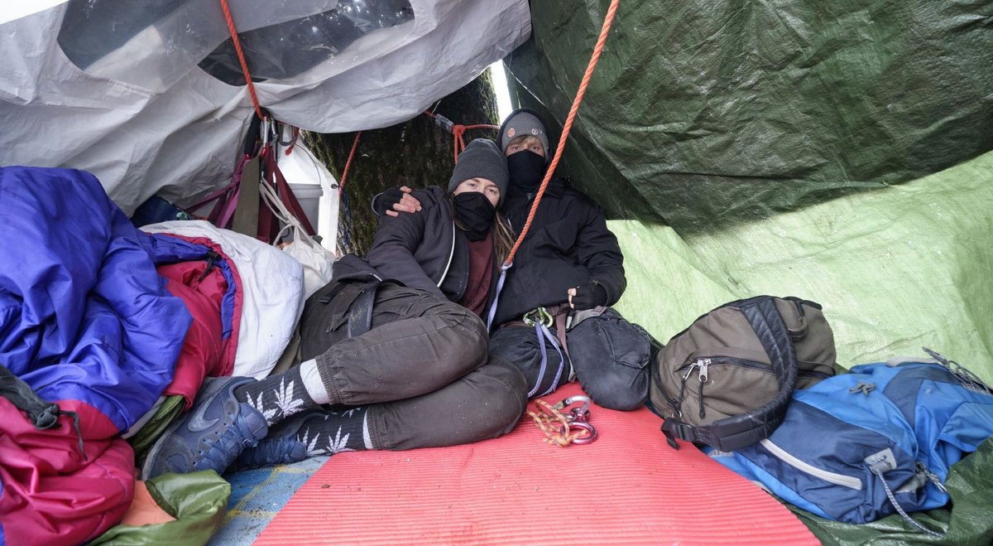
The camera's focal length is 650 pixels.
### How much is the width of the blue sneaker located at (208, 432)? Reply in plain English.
9.2 centimeters

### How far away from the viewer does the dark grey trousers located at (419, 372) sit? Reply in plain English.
The camera is 98.5 centimeters from the dark grey trousers located at (419, 372).

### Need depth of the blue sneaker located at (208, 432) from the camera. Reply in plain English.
87.7 centimeters.

